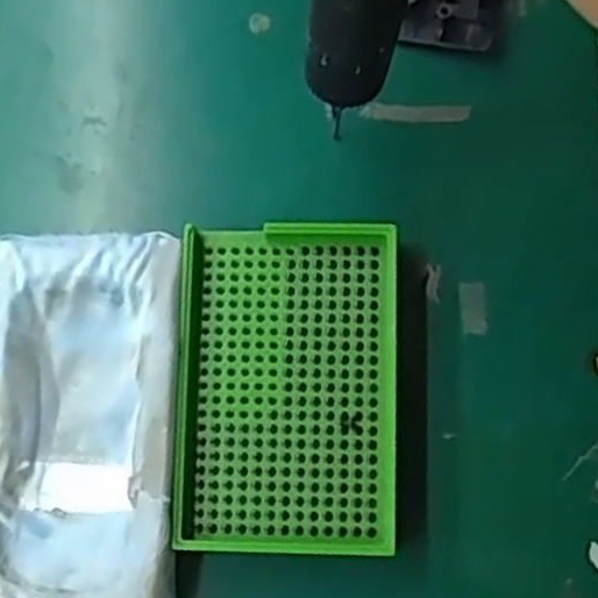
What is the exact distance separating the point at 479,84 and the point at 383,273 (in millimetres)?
103

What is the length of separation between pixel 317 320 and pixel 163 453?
0.09 meters

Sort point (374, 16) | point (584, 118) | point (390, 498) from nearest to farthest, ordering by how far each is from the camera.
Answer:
point (374, 16), point (390, 498), point (584, 118)

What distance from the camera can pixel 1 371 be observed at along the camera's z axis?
1.170 ft

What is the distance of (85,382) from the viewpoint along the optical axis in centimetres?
37.0

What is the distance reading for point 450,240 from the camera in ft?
1.29

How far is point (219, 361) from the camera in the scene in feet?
1.23

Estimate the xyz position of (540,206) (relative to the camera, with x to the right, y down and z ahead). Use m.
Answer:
(0.105, -0.039, 0.389)

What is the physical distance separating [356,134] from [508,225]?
0.264ft

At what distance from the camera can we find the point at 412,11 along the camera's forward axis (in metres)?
0.41

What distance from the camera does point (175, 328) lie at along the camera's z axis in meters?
0.36

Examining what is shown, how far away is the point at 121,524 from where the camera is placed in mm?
347

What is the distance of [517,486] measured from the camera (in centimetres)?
36.8

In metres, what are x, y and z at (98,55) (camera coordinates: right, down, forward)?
(-0.095, -0.114, 0.426)

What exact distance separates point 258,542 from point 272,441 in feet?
0.14

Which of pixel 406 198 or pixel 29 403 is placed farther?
pixel 406 198

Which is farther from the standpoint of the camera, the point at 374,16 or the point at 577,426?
the point at 577,426

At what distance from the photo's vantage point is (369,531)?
13.87 inches

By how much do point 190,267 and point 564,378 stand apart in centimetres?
16.9

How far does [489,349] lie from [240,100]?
16.4 cm

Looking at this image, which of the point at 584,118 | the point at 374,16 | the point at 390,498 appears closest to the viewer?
the point at 374,16

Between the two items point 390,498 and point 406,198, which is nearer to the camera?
point 390,498

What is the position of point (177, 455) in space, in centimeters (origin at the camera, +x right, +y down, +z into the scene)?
(-5.0, 6.4, 35.0)
